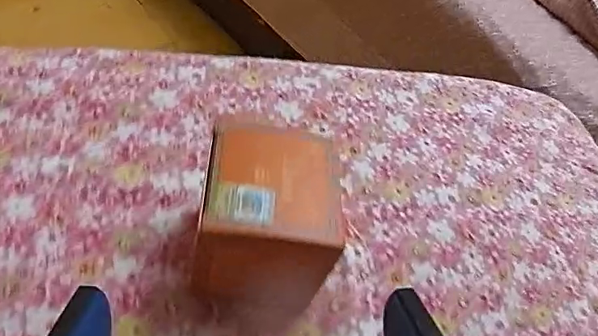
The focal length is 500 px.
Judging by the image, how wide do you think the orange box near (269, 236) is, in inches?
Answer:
Just about 1.7 inches.
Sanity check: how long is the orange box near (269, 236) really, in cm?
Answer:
My estimate is 6.1 centimetres.
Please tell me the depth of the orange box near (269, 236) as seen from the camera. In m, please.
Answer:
I'd say 0.143 metres.
